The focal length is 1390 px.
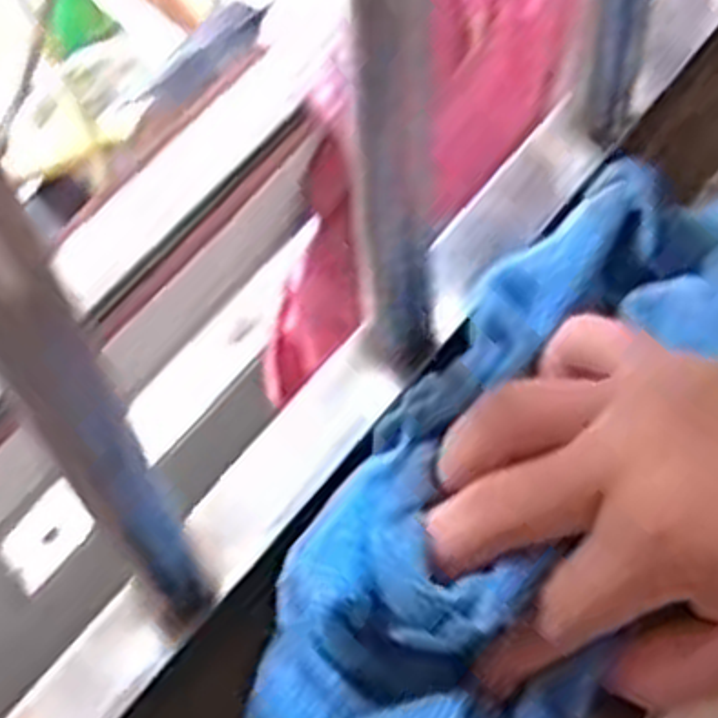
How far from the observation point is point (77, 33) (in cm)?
89.3

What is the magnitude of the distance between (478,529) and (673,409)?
0.197 feet

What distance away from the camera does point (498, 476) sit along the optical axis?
14.43 inches

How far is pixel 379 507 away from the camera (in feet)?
1.237

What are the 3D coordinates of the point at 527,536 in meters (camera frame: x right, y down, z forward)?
(0.044, 0.046, 0.358)

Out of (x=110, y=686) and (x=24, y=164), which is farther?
(x=24, y=164)

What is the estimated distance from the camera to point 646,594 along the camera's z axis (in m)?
0.346

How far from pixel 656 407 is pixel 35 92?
0.643m

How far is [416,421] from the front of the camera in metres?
0.392

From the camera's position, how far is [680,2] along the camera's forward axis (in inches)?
19.29

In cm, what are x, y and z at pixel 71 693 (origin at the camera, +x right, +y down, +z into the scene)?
(-7.8, 9.2, 37.9)

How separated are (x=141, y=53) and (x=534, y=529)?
61.5 centimetres

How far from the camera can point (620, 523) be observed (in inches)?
13.66

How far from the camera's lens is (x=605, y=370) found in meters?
0.386

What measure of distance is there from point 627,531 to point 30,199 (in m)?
0.503

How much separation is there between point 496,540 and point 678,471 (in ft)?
0.165

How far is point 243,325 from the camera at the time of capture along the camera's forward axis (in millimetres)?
736

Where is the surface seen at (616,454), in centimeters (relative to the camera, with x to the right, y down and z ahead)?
(6.6, 2.5, 35.3)
